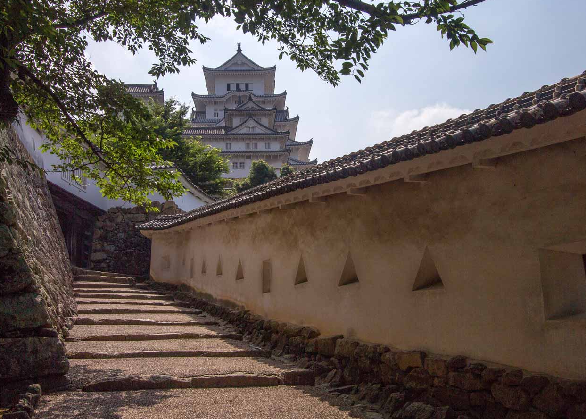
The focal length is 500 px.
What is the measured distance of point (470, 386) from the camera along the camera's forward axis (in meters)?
4.95

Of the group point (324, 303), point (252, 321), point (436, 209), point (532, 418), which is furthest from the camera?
point (252, 321)

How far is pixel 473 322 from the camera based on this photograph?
515 cm

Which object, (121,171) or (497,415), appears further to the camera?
(121,171)

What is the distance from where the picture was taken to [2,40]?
6.10 metres

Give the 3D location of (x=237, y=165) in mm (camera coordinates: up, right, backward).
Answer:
(3887, -4961, -45021)

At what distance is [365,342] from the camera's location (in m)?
6.86

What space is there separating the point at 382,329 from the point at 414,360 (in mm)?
836

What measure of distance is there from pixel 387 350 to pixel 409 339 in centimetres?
40

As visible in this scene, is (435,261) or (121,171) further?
(121,171)

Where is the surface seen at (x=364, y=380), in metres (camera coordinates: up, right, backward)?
(-2.23, 0.94, -6.60)

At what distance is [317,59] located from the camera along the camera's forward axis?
7636 millimetres

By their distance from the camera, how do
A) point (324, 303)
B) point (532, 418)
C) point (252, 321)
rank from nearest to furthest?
point (532, 418)
point (324, 303)
point (252, 321)

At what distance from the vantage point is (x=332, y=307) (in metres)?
7.69

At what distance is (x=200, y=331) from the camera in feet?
35.0

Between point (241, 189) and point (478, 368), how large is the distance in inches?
1070

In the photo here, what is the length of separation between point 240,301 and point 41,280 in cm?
458

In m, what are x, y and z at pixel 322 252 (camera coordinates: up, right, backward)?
(-0.69, 0.47, -8.01)

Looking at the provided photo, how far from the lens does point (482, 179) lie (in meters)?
5.13

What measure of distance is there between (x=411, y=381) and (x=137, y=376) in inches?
142

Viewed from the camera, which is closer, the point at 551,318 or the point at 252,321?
the point at 551,318

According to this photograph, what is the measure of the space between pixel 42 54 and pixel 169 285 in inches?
431

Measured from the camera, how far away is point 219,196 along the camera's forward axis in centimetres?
2851
